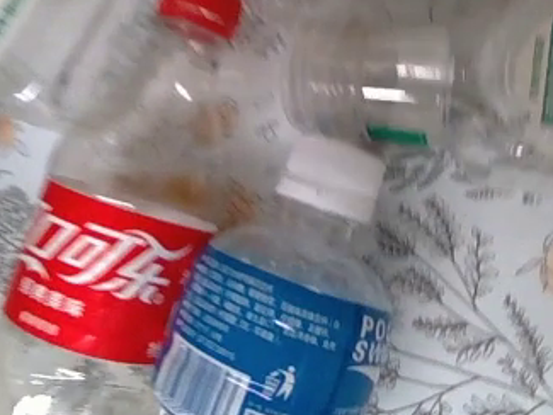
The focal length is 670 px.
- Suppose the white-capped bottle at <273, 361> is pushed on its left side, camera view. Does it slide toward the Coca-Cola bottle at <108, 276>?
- no
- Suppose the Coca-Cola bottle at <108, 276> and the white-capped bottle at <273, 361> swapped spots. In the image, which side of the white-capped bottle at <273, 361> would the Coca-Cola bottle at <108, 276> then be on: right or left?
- right
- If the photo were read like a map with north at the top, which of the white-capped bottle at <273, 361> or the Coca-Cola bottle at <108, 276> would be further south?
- the white-capped bottle
